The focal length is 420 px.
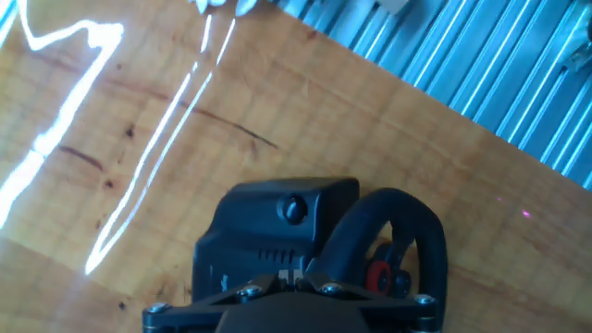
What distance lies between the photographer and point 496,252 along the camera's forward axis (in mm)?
607

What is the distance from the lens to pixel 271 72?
555mm

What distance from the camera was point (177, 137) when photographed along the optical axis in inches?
21.61

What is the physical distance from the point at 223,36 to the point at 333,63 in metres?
0.149

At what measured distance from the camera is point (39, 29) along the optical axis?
0.521 metres

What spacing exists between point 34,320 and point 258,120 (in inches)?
15.51

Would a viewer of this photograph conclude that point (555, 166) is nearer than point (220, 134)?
No

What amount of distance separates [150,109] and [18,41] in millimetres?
177

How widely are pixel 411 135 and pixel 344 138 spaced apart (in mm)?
94

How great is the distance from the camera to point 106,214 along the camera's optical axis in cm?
54.8

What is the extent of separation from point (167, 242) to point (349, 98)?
31.2cm

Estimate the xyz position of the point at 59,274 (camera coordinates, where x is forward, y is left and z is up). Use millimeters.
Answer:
(548, 312, -146)

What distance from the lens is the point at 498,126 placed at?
1.955ft

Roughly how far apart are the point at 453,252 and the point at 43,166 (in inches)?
22.26

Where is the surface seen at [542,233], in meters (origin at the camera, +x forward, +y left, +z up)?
(0.612, -0.355, -0.103)

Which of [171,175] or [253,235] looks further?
[171,175]

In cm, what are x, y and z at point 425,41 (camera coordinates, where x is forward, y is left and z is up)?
(57.7, -17.3, 16.7)

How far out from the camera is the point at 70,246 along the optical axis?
0.546m

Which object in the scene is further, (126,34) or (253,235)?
(126,34)

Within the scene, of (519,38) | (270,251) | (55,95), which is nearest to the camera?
(270,251)

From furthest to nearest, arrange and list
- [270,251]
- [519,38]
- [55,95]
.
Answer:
[519,38]
[55,95]
[270,251]

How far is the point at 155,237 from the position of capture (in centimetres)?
55.7

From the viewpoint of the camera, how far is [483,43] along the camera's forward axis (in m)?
0.585
